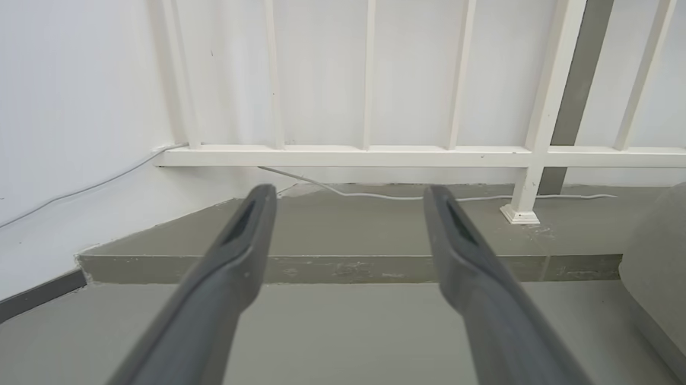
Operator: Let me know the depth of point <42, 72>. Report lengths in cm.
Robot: around 58.0 centimetres
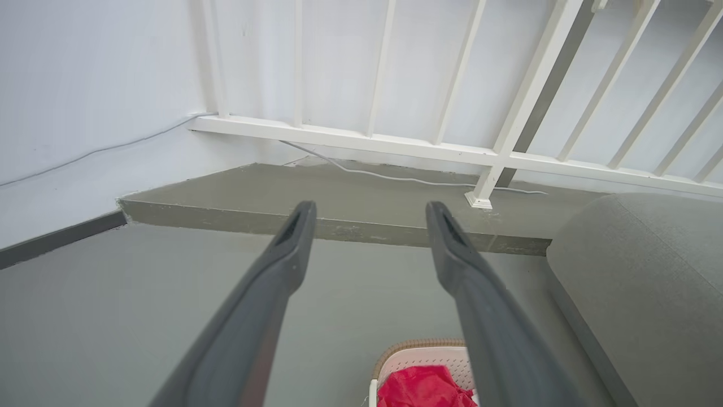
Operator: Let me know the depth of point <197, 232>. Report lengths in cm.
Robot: around 70.0 centimetres
